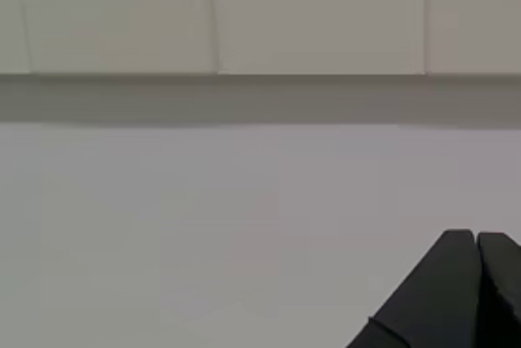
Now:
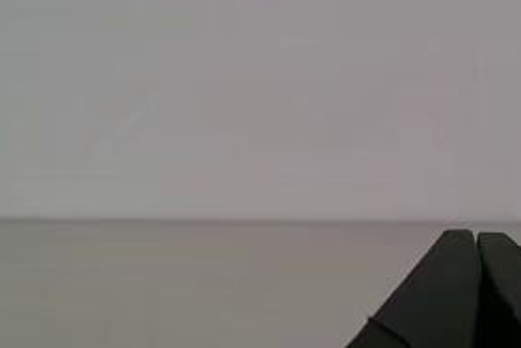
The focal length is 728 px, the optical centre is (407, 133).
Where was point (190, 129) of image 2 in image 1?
[185, 304]
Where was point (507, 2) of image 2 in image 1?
[501, 179]
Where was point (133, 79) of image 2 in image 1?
[131, 254]
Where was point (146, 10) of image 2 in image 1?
[148, 187]
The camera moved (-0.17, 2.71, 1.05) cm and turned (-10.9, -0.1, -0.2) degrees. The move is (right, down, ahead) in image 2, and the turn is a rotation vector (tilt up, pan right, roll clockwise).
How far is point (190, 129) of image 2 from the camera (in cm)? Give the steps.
In image 1: (185, 304)
Lens distortion: small
Corrected for the turn = (185, 304) rotated by (10.9, 0.1, 0.2) degrees = (192, 162)
Disparity in y = 162 - 129 = 33 px
Pixels from centre = 162 - 133 = 29 px
Depth = (focal length * move down - pixels from centre * move ahead) / disparity = (728 * 2.71 - 29 * 1.05) / 33 = (1972.88 - 30.45) / 33 = 1942.43 / 33 = 58.9 cm
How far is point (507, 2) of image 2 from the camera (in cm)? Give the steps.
In image 1: (501, 179)
Lens distortion: small
Corrected for the turn = (501, 179) rotated by (10.9, 0.1, 0.2) degrees = (503, 40)
Disparity in y = 40 - 2 = 38 px
Pixels from centre = 40 - 133 = -93 px
Depth = (focal length * move down - pixels from centre * move ahead) / disparity = (728 * 2.71 - (-93) * 1.05) / 38 = (1972.88 - (-97.65)) / 38 = 2070.53 / 38 = 54.5 cm
